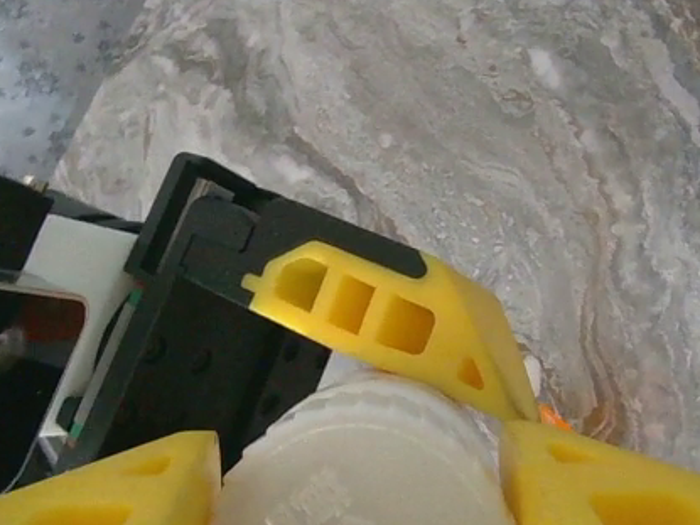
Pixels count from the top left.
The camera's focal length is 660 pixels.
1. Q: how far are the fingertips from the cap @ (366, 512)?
12 mm
